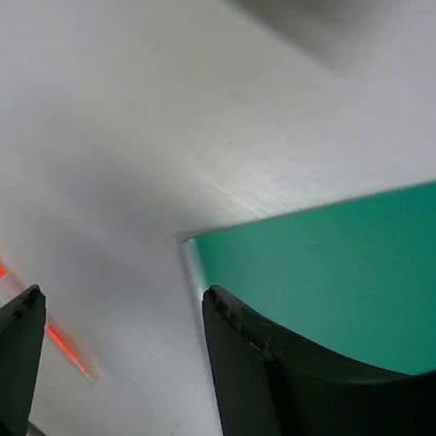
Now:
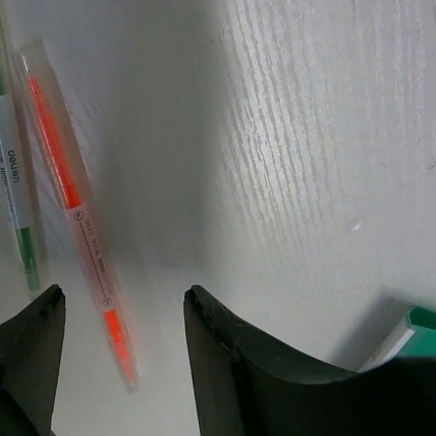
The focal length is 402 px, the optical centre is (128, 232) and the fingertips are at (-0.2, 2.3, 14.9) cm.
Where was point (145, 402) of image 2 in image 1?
[108, 395]
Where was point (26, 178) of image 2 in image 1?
out of view
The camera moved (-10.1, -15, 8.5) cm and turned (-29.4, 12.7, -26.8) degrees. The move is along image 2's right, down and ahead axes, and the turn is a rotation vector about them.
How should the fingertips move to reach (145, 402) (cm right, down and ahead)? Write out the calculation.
Match in image 1: (108, 395)
Lens distortion: small
Corrected for the turn = (108, 395) rotated by (29.4, -12.7, 26.8) degrees = (-3, 142)
Shift in y = 142 - 402 = -260 px
Pixels from centre = 142 - 232 = -90 px
Depth = (focal length * move down - pixels from centre * move ahead) / shift = (402 * (-15) - (-90) * 8.5) / (-260) = (-6030 - (-765)) / (-260) = -5265 / (-260) = 20.2 cm
Right of the camera = (x - centre x) * depth / focal length = (145 - 128) * 20.2 / 402 = 0.9 cm
Down from the camera = (y - centre y) * depth / focal length = (402 - 232) * 20.2 / 402 = 8.5 cm
From the fingertips = (right, down, depth) - fingertips = (0.9, 8.5, 20.2) - (-0.2, 2.3, 14.9) = (1.1, 6.2, 5.3) cm
Between the fingers? no
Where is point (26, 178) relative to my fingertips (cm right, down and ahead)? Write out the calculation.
Match in image 1: out of view, so can't triangulate
Depth ≈ 14.8 cm
Right of the camera = (x - centre x) * depth / focal length = (26 - 128) * 14.8 / 402 = -3.8 cm
Down from the camera = (y - centre y) * depth / focal length = (178 - 232) * 14.8 / 402 = -2.0 cm
From the fingertips = (right, down, depth) - fingertips = (-3.8, -2.0, 14.8) - (-0.2, 2.3, 14.9) = (-3.6, -4.3, -0.1) cm
Between the fingers? no
